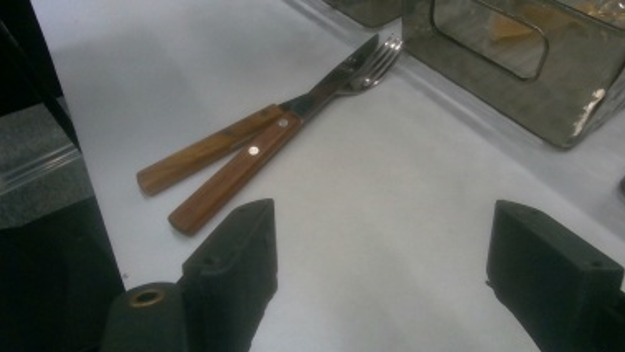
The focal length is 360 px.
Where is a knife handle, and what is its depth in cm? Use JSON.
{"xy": [189, 161], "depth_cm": 21.8}
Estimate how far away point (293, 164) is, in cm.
22.4
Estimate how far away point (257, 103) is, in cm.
26.1
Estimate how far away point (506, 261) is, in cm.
9.0
